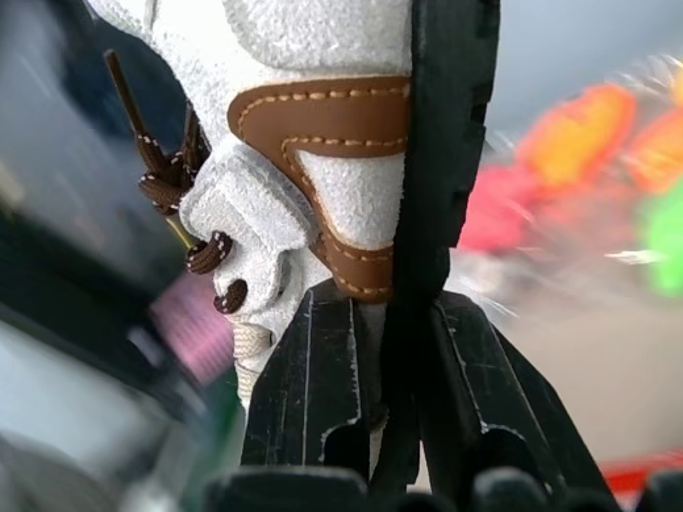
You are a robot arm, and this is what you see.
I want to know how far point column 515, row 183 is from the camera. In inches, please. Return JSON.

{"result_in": 16.8}

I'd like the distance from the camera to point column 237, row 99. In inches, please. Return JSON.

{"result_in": 2.9}

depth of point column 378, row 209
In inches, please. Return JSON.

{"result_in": 2.8}

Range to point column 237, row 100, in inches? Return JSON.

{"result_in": 2.9}

